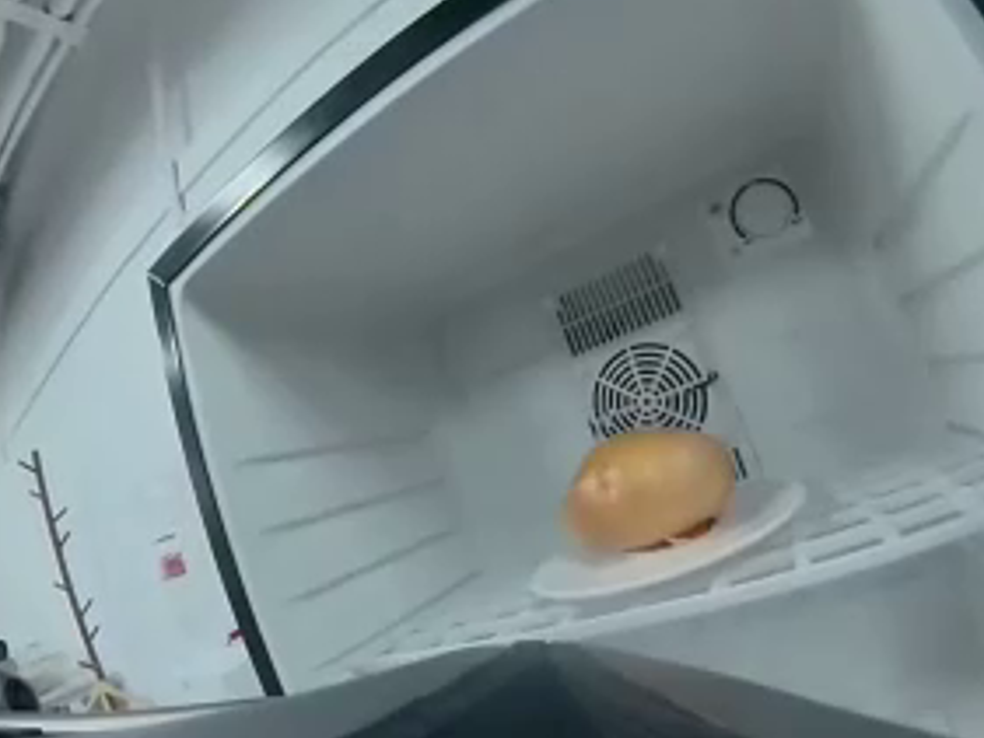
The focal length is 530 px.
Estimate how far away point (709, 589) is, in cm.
19.6
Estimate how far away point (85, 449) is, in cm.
140.1
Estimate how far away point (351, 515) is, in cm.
31.6
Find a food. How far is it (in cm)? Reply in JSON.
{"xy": [656, 487], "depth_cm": 24.5}
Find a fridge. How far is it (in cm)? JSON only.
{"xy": [968, 145], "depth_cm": 14.2}
